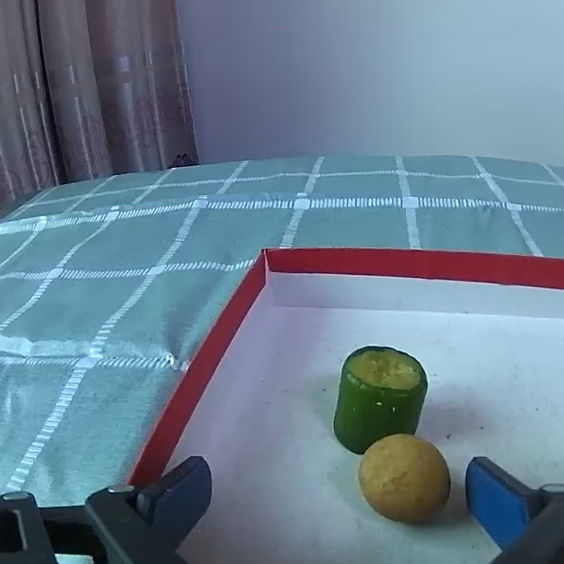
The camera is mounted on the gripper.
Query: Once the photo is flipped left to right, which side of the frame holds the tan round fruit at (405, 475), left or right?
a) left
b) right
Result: a
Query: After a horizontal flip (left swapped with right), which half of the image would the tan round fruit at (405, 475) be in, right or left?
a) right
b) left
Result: b
